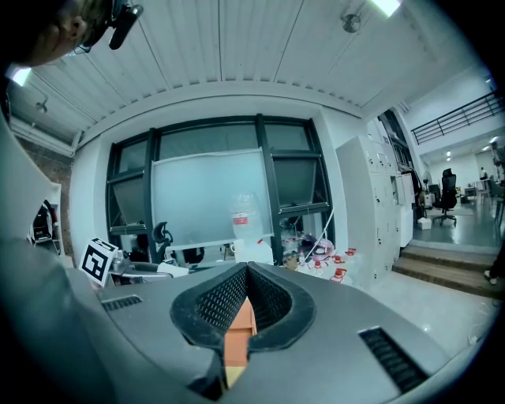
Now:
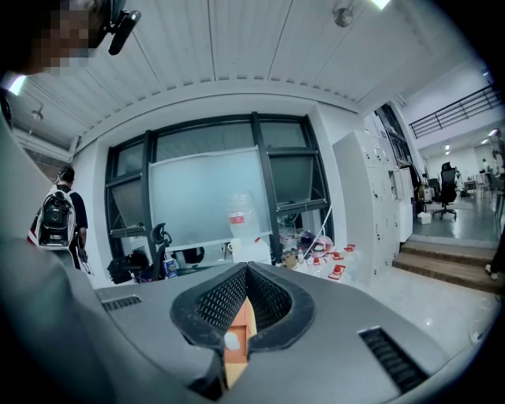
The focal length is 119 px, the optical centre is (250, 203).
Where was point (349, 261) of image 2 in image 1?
[350, 265]
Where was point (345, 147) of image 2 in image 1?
[348, 152]
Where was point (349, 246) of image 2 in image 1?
[350, 250]
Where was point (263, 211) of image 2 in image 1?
[266, 213]
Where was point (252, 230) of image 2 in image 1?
[255, 231]
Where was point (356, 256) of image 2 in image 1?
[357, 260]
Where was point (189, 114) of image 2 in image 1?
[194, 114]
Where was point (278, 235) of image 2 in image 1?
[279, 237]
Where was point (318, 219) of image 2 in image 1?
[319, 223]
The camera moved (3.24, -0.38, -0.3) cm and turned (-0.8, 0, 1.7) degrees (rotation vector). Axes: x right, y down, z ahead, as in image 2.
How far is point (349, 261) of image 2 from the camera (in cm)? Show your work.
Match in image 1: (350, 265)
Lens distortion: too large to triangulate
Estimated depth ≈ 102.5 cm
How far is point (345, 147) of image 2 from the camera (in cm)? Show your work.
Match in image 1: (348, 152)
Lens distortion: too large to triangulate
Estimated depth ≈ 116.3 cm
